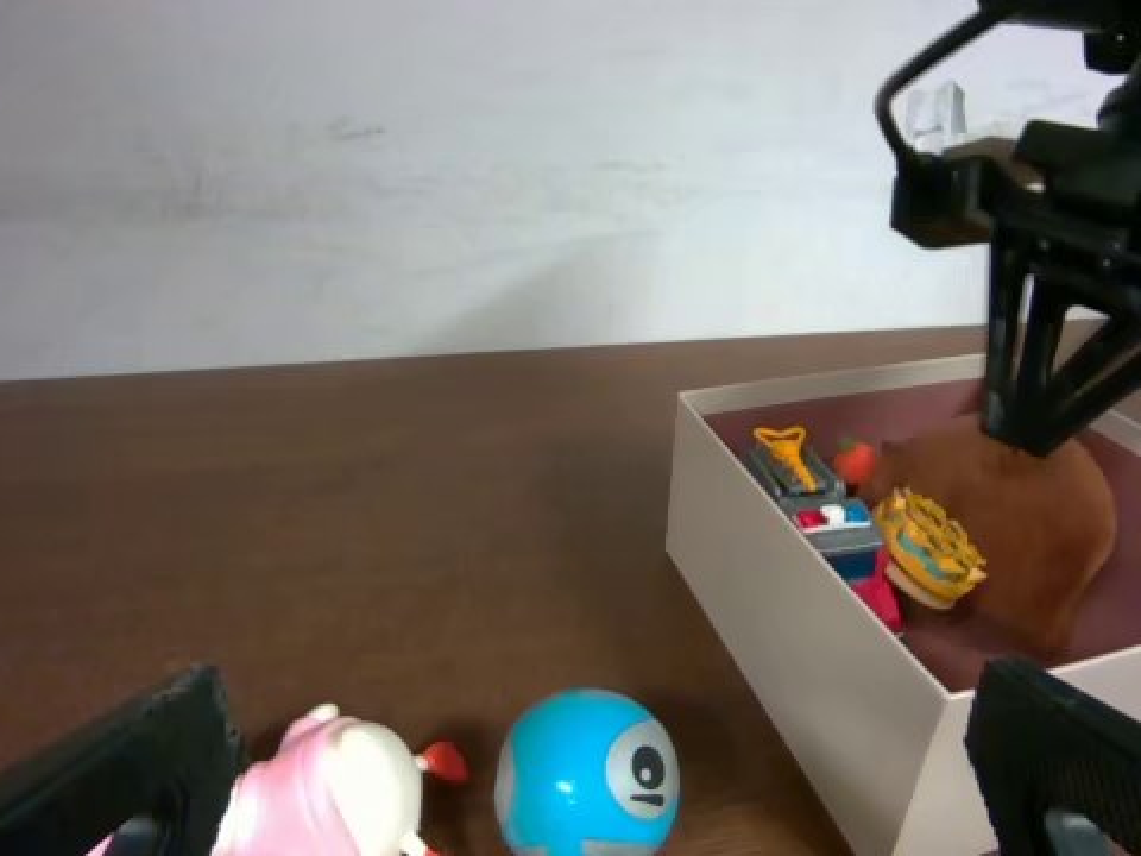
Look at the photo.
Q: Would you say the brown plush or the pink duck toy at column 326, row 800 is farther from the camera?
A: brown plush
Q: Grasp planning: width of the yellow toy at column 933, row 569 (mm)?
A: 49
